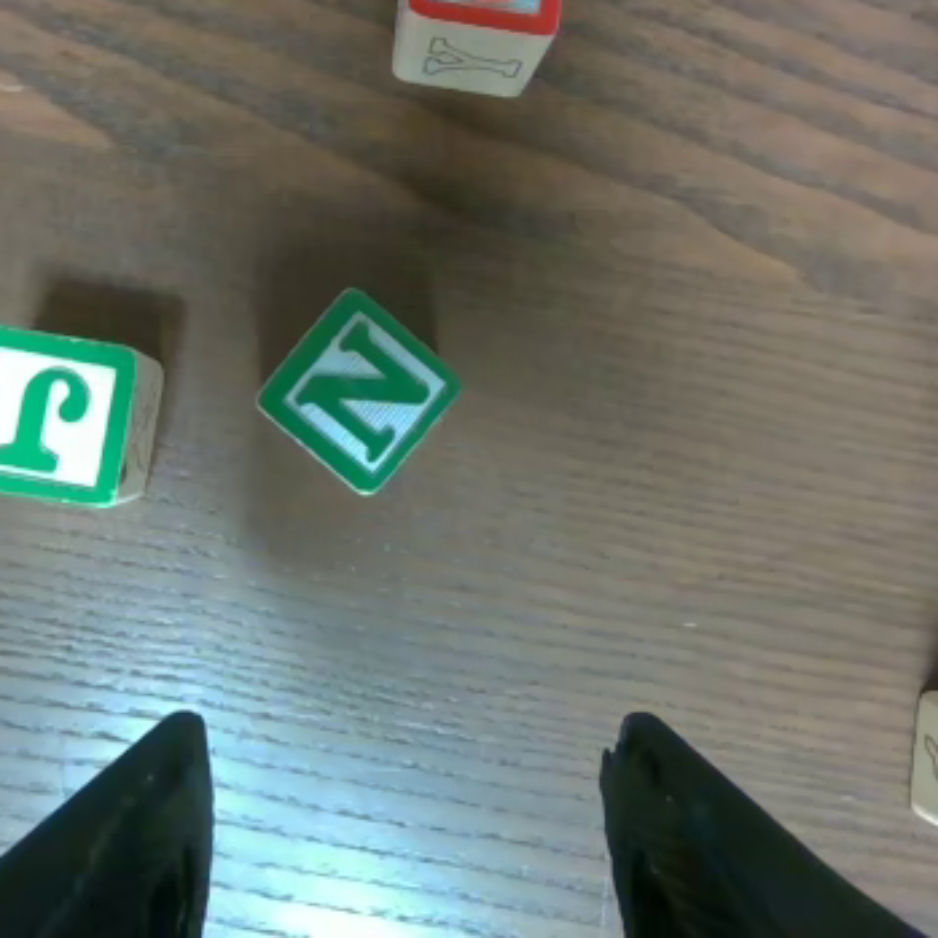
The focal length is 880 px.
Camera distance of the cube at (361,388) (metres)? 0.165 m.
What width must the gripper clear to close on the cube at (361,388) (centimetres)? It measures about 2.9 cm.
